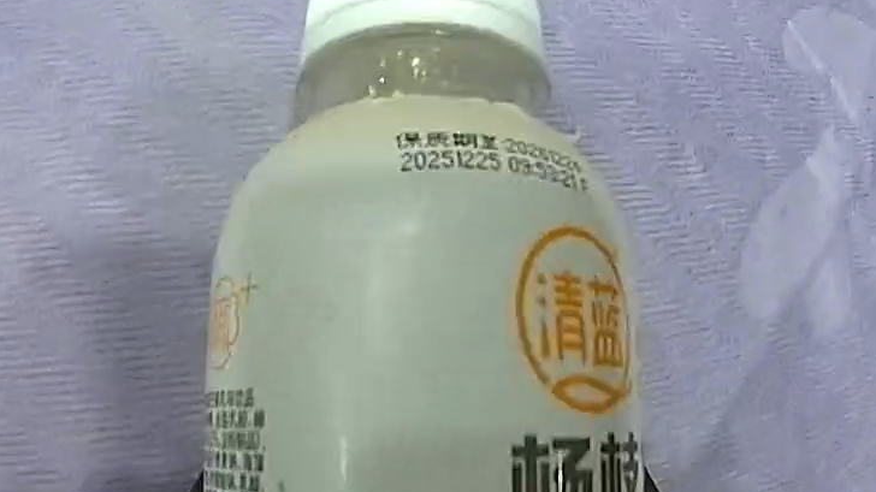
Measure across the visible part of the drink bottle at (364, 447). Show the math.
Real size ≈ 5.5 cm
Edges: (203, 447), (641, 447)
Size in pixels = 641 - 203 = 438 px
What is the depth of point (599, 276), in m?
0.090
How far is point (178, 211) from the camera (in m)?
0.139
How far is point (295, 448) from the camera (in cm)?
7.9
